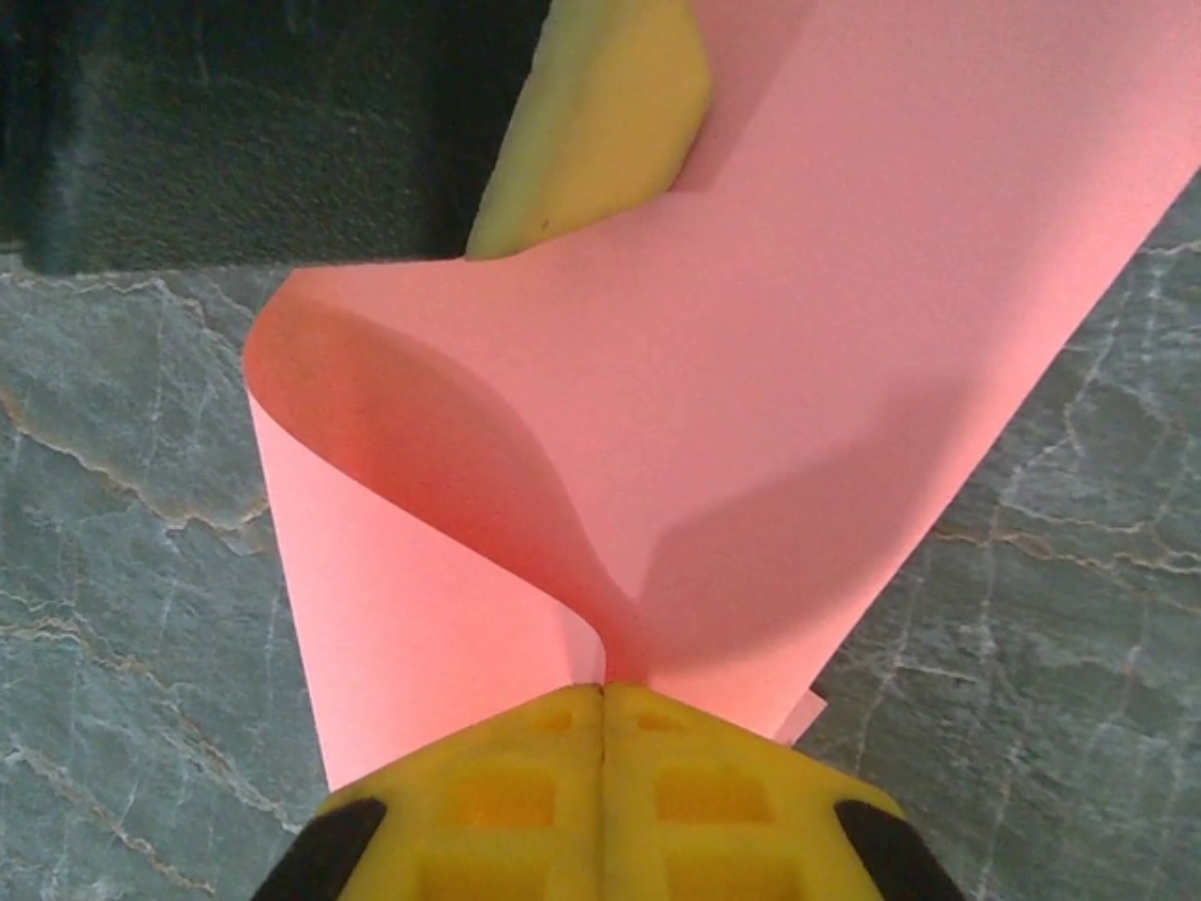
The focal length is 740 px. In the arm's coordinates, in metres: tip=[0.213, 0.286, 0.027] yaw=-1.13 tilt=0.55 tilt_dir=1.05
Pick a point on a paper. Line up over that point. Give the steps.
Paper: at (682, 423)
Spot straight below the gripper: (638, 690)
Error right in the picture ≈ 0.007 m
Error up in the picture ≈ 0.038 m
Picture right, in the arm's axes = (cos(yaw), sin(yaw)) = (cos(-1.13), sin(-1.13)) = (0.427, -0.904)
Picture up, in the arm's axes = (-sin(yaw), cos(yaw)) = (0.904, 0.427)
Move = error right × picture right + error up × picture up = 0.007 × (0.427, -0.904) + 0.038 × (0.904, 0.427) = (0.037, 0.010) m
New position = tip + move = (0.213, 0.286) + (0.037, 0.010) = (0.250, 0.296) m
Distance to move = √(0.037² + 0.010²) = 0.038 m
Lined up before the move (within 0.02 m)? 0.038 ≥ 0.02, so no
